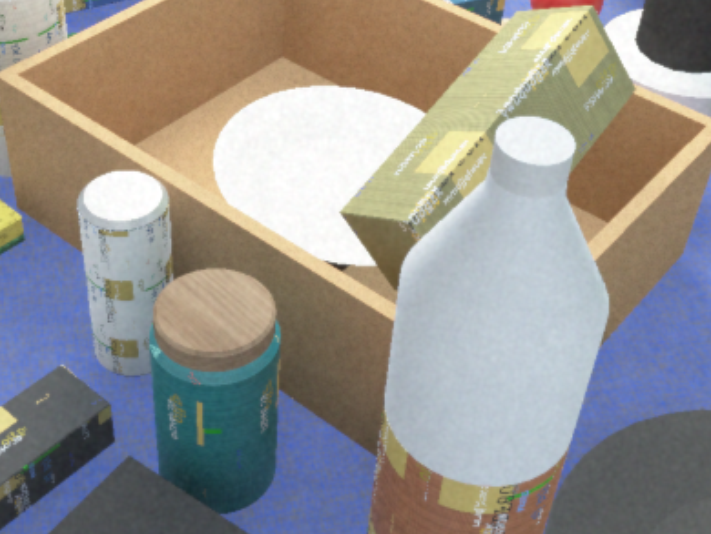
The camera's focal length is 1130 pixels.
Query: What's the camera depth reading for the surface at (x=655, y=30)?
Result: It's 38.1in away.
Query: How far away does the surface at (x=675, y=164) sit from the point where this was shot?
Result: 29.0in or so.
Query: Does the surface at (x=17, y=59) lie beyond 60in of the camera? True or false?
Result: False.
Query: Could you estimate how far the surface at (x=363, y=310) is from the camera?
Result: Maybe 24.8in.
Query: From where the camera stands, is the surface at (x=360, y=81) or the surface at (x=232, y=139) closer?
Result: The surface at (x=232, y=139) is nearer the lens.
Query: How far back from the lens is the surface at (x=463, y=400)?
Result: Close to 18.4in.
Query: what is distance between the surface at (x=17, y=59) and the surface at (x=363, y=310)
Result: That's roughly 13.6in.
